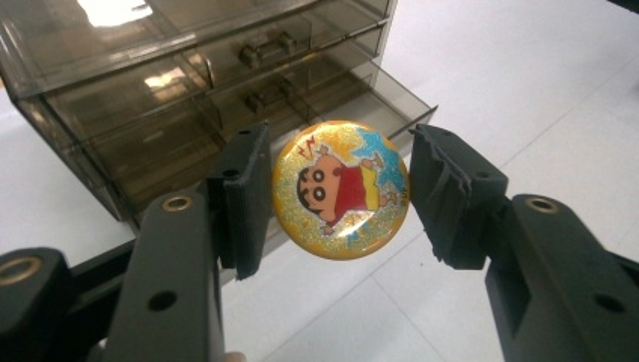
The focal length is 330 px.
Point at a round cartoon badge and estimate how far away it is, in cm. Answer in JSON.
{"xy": [339, 174], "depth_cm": 10.5}
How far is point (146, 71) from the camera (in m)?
0.153
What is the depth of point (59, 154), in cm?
15.3
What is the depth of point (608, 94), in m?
0.340
